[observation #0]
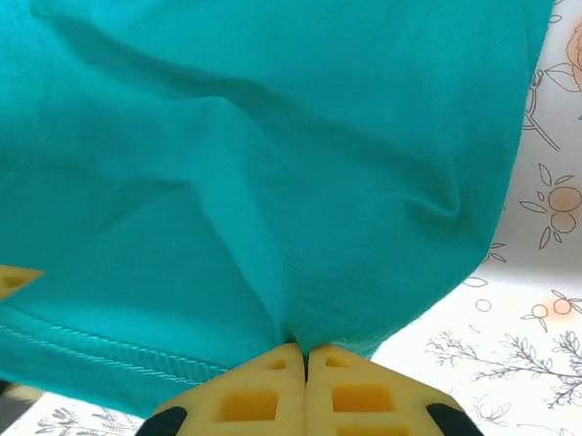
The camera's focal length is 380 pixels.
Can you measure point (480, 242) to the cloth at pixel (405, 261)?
0.038 m
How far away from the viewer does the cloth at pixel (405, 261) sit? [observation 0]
0.153 m
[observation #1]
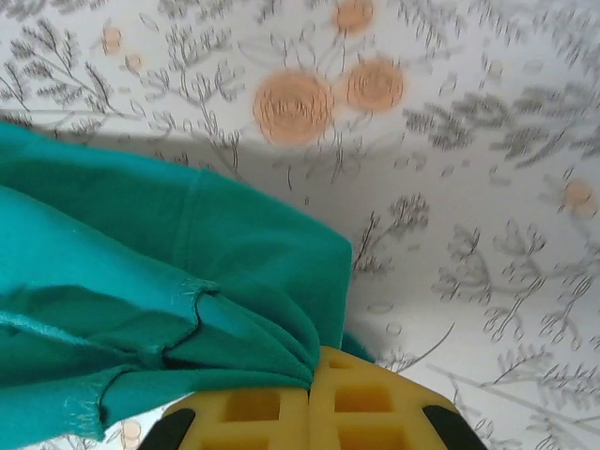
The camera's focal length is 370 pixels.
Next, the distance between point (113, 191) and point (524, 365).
0.202 m
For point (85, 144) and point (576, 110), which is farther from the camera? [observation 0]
point (85, 144)
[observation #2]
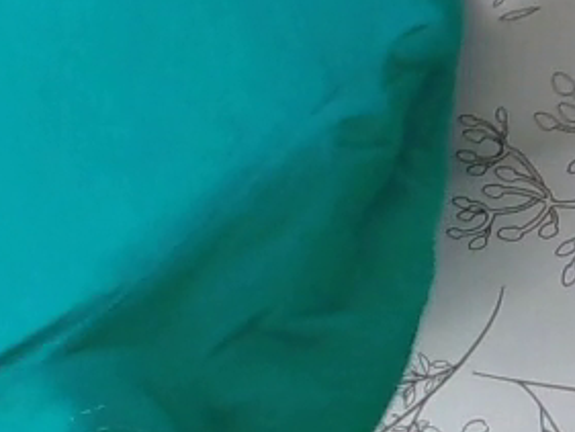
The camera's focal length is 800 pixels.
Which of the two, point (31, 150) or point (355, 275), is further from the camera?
point (31, 150)
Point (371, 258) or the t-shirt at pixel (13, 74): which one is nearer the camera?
point (371, 258)
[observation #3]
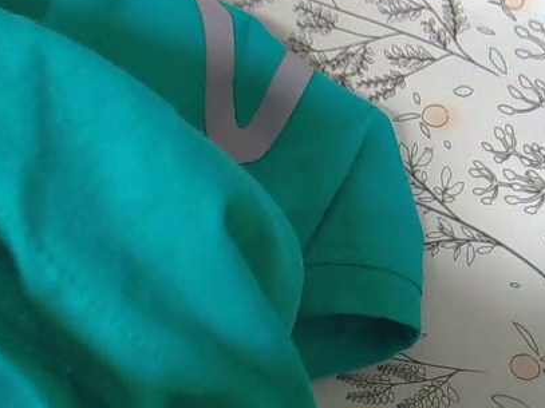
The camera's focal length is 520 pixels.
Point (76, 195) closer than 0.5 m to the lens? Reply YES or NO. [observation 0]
YES
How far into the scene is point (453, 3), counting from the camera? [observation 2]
0.212 m
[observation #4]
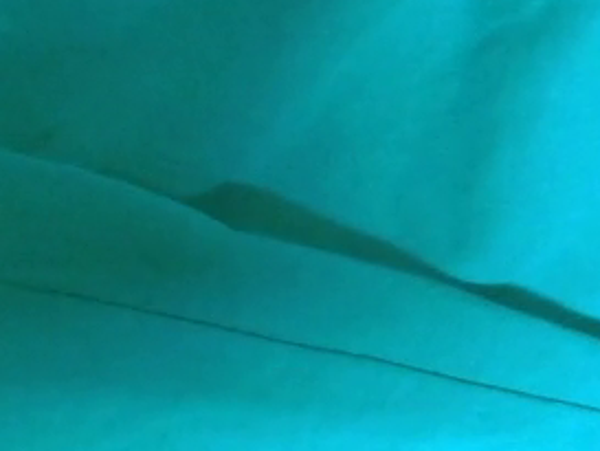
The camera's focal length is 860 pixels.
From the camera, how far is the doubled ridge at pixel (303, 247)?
0.159 m
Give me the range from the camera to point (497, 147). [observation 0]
0.161 m
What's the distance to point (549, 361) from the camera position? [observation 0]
0.162 m
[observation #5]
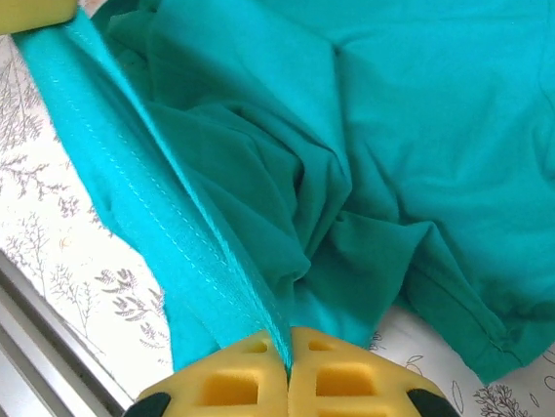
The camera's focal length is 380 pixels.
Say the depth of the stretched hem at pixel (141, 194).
0.113 m
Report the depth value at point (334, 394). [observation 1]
0.070 m
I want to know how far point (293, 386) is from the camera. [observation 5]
0.066 m
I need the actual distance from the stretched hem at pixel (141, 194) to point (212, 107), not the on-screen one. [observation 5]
0.094 m
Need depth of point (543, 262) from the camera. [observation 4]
0.180 m
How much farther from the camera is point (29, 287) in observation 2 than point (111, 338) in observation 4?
0.115 m
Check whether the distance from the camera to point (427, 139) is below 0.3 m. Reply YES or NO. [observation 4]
YES
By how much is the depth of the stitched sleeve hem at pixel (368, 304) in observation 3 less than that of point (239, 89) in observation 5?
0.044 m
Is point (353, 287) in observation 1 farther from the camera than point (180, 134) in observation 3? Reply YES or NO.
YES
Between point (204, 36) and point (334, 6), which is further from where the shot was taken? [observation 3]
point (334, 6)
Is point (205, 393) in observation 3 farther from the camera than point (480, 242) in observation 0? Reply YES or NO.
NO
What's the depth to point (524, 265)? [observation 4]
0.178 m
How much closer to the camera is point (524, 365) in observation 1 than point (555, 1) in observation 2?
0.047 m
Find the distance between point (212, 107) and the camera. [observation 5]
0.195 m
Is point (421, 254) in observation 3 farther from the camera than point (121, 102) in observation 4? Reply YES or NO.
YES
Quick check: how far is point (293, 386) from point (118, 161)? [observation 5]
0.085 m
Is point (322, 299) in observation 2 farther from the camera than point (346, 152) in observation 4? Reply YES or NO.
YES
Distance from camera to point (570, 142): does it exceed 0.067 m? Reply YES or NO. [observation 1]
YES
